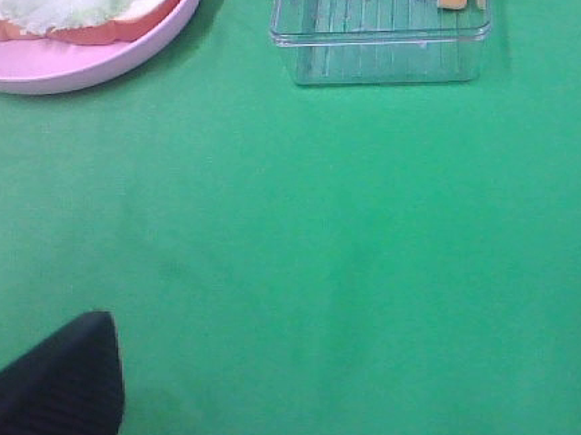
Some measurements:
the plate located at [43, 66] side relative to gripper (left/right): Left.
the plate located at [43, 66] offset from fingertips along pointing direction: 35.7 centimeters.
